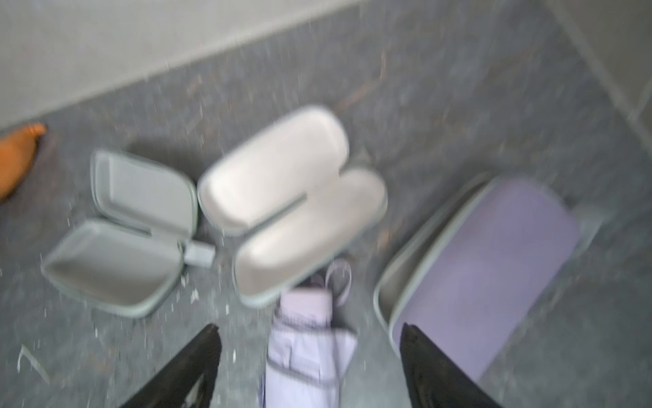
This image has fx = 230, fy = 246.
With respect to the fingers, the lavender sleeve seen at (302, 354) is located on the left.
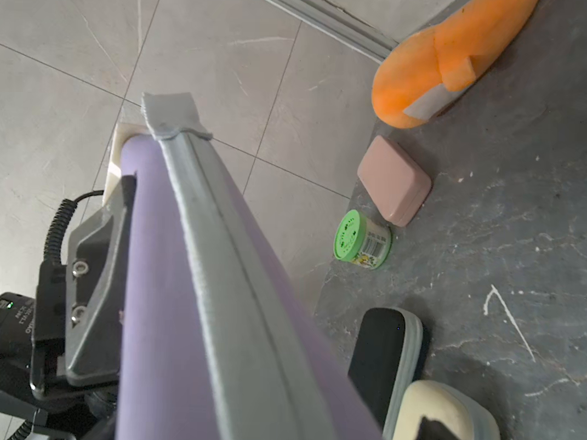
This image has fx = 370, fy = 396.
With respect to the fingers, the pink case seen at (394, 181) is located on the right.
